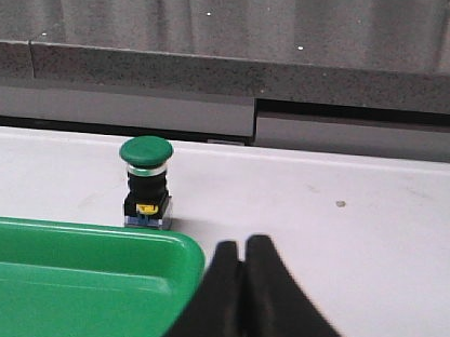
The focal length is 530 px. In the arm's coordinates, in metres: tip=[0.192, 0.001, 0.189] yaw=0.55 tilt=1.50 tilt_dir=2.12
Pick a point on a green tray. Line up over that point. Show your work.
Green tray: at (20, 310)
Spot straight below the gripper: below the picture
Error right in the picture: about -0.135 m
Error up in the picture: about 0.170 m
Picture right, in the arm's axes = (cos(yaw), sin(yaw)) = (cos(0.55), sin(0.55)) = (0.853, 0.523)
Picture up, in the arm's axes = (-sin(yaw), cos(yaw)) = (-0.523, 0.853)
Move = error right * picture right + error up * picture up = -0.135 * (0.853, 0.523) + 0.170 * (-0.523, 0.853) = (-0.204, 0.074) m
Goal = tip + move = (0.192, 0.001) + (-0.204, 0.074) = (-0.012, 0.075) m
Distance to move = sqrt((-0.204)^2 + 0.074^2) = 0.217 m
Already lined up (within 0.02 m)? 0.217 >= 0.02, so no
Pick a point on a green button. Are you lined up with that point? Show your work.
Green button: at (145, 151)
Spot straight below the gripper: below the picture
Error right in the picture: about -0.067 m
Error up in the picture: about 0.249 m
Picture right, in the arm's axes = (cos(yaw), sin(yaw)) = (cos(0.55), sin(0.55)) = (0.853, 0.523)
Picture up, in the arm's axes = (-sin(yaw), cos(yaw)) = (-0.523, 0.853)
Move = error right * picture right + error up * picture up = -0.067 * (0.853, 0.523) + 0.249 * (-0.523, 0.853) = (-0.187, 0.177) m
Goal = tip + move = (0.192, 0.001) + (-0.187, 0.177) = (0.005, 0.178) m
Distance to move = sqrt((-0.187)^2 + 0.177^2) = 0.257 m
Lined up (within 0.02 m)? 0.257 >= 0.02, so no
